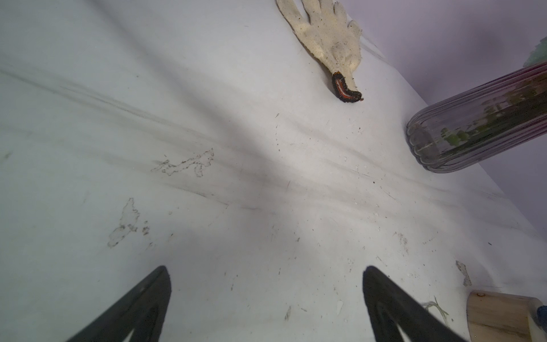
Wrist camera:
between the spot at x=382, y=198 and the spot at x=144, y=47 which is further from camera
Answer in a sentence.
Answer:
I'd go with the spot at x=382, y=198.
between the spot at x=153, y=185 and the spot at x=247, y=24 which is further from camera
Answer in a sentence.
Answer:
I'd go with the spot at x=247, y=24.
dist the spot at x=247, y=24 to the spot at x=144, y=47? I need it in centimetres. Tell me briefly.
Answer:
Around 12.6 cm.
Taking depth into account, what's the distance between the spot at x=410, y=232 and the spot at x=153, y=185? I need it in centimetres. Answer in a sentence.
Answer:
The distance is about 28.5 cm.
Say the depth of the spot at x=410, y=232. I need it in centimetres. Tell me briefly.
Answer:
Looks like 23.9 cm.
